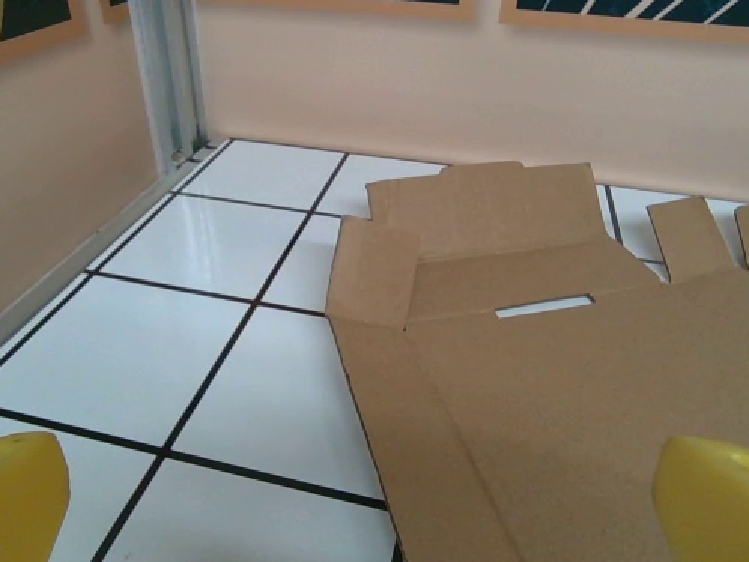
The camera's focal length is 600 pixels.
please estimate depth for the cardboard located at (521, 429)
(in cm) Answer: 25.2 cm
Is the cardboard on the left or right of the gripper as seen in the photo? Answer: right
